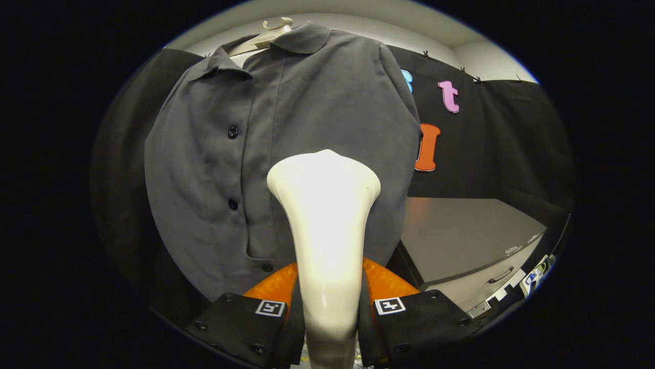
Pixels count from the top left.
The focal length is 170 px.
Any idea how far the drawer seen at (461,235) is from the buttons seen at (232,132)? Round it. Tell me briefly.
Roughly 0.42 metres in a straight line.
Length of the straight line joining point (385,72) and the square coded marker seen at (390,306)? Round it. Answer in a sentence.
I get 0.28 metres.
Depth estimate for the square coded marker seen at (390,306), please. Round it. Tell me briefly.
0.06 metres from the camera.
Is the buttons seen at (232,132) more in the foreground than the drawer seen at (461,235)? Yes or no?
yes
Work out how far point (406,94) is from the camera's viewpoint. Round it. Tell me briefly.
Roughly 0.18 metres.
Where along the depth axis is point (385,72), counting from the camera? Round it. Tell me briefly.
Around 0.17 metres.
